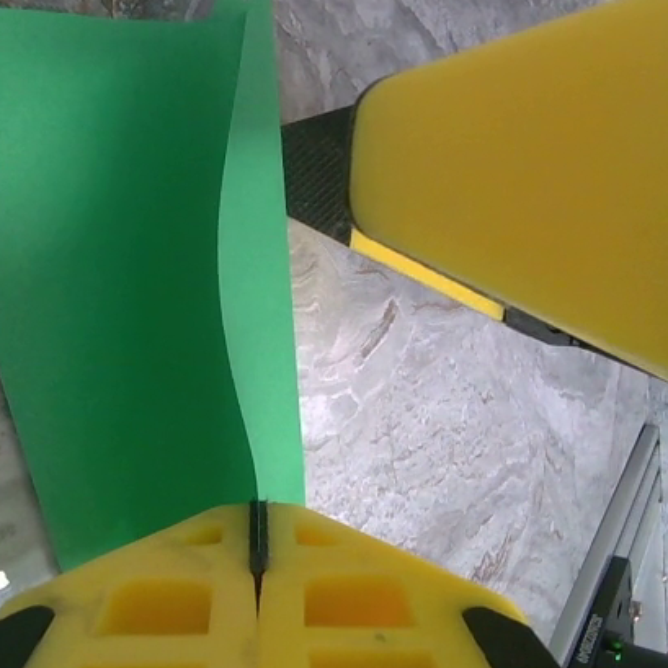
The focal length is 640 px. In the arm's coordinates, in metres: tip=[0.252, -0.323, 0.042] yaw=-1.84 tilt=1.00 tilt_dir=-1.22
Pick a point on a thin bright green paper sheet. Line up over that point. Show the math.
Thin bright green paper sheet: at (106, 149)
Going straight down, the gripper lands at: (144, 515)
Gap right in the picture ≈ -0.010 m
Gap up in the picture ≈ 0.060 m
Picture right, in the arm's axes = (cos(yaw), sin(yaw)) = (cos(-1.84), sin(-1.84)) = (-0.266, -0.964)
Picture up, in the arm's axes = (-sin(yaw), cos(yaw)) = (0.964, -0.266)
Move = gap right × picture right + gap up × picture up = -0.010 × (-0.266, -0.964) + 0.060 × (0.964, -0.266) = (0.060, -0.006) m
Goal = tip + move = (0.252, -0.323) + (0.060, -0.006) = (0.312, -0.329) m
Length of the move = √(0.060² + (-0.006)²) = 0.060 m
Lined up before moving (within 0.02 m)? 0.060 ≥ 0.02, so no
